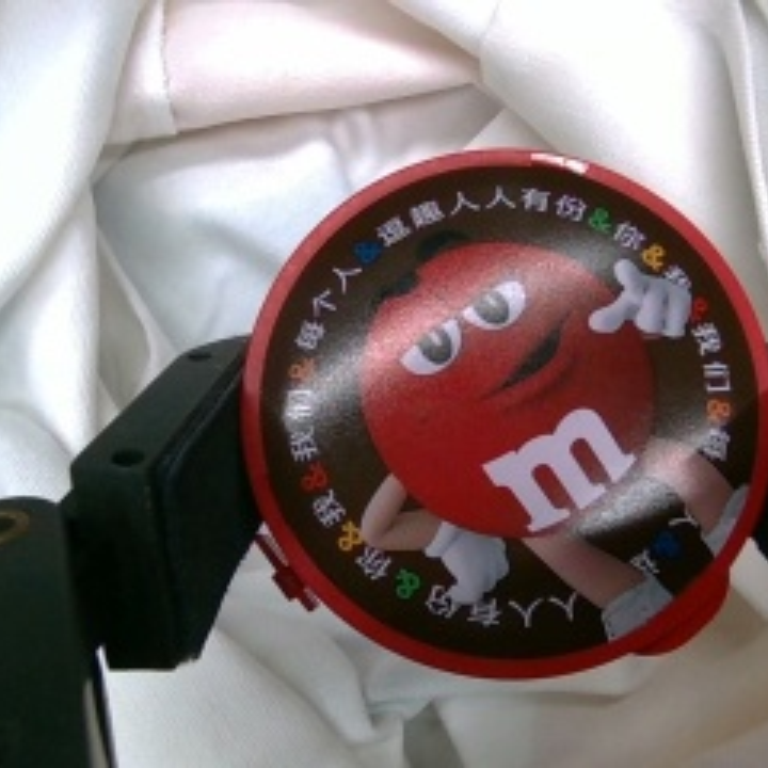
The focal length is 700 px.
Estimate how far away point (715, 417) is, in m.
0.073
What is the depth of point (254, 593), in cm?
17.4
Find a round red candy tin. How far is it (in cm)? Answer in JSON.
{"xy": [510, 392], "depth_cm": 7.2}
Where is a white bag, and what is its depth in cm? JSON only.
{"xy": [62, 168], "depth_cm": 16.5}
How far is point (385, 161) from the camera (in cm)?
21.6
